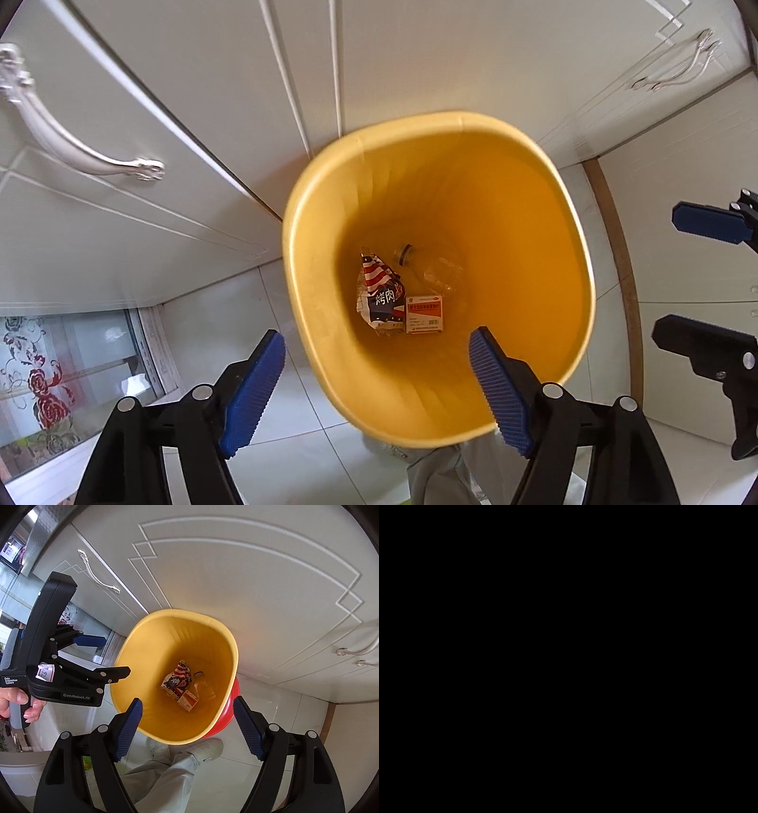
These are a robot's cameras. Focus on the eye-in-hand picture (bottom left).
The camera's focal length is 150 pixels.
- distance from camera to the surface at (217, 777) (cm): 55.5
- camera-to-wrapper at (176, 680) distance (cm): 40.7
- the surface at (162, 690) or the surface at (276, 555) in front: surface at (276, 555)
- the box at (188, 700) z distance from camera (cm): 41.5
- the box at (188, 700) to the wrapper at (176, 680) dist (cm): 6.9
- farther item, the surface at (211, 701) vs the surface at (212, 540): surface at (211, 701)
- the surface at (116, 689) distance to camera (cm): 25.0
